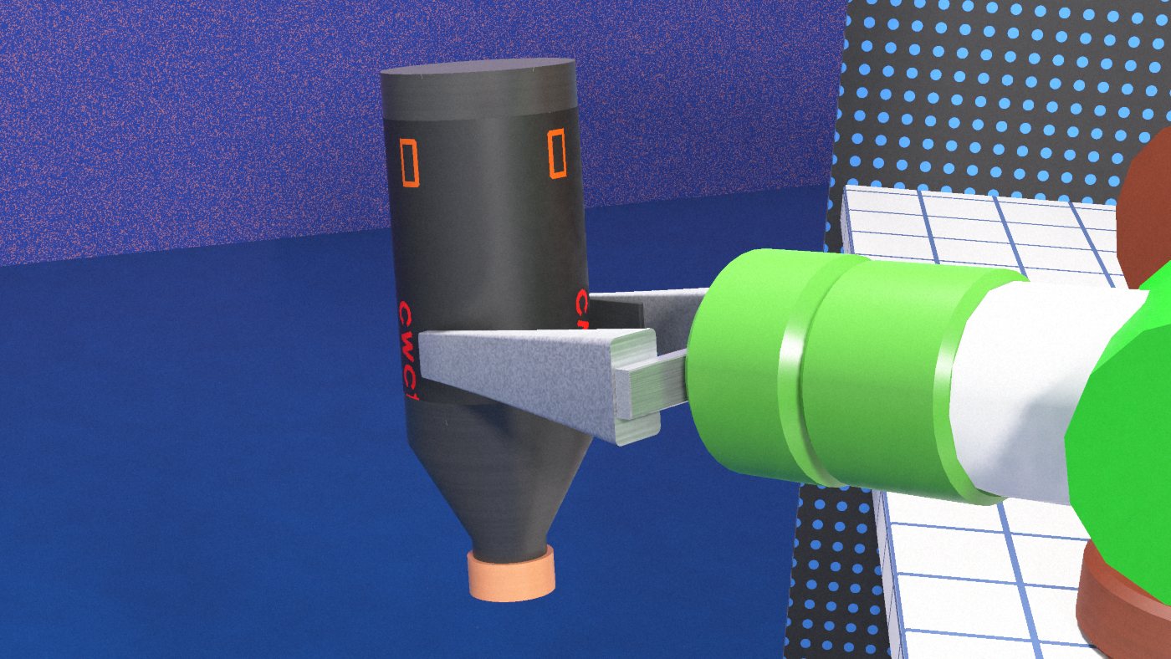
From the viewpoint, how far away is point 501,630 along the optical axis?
92.98 inches

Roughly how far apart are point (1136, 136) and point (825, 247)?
0.244m

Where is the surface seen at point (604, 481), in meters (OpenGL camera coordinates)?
(0.024, -0.196, -2.779)

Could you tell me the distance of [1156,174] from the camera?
850 mm

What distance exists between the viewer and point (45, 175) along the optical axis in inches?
136.64

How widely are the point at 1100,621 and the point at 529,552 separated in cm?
28.7

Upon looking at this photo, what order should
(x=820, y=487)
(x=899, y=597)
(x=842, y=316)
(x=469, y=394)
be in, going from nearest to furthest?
(x=842, y=316) < (x=469, y=394) < (x=899, y=597) < (x=820, y=487)

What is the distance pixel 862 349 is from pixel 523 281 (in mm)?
143

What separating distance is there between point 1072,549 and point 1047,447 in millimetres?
458

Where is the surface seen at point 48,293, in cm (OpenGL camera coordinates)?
(-84.1, 5.6, -336.1)

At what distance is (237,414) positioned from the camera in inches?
115.14

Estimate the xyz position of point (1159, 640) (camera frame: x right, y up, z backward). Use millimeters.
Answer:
(232, -126, -869)

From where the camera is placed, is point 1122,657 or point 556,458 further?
point 1122,657

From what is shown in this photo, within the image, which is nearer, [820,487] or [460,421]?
[460,421]

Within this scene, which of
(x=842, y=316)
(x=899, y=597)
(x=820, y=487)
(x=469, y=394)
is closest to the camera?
(x=842, y=316)

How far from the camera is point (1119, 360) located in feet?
1.705

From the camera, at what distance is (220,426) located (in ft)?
9.441

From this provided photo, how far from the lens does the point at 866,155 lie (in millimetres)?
1613

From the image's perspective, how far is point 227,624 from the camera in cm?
233.6

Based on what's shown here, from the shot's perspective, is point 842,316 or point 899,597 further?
point 899,597

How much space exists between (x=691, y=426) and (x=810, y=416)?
237.9 centimetres

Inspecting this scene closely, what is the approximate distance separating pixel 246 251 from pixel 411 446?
9.715ft

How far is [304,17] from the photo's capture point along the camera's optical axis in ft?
11.862
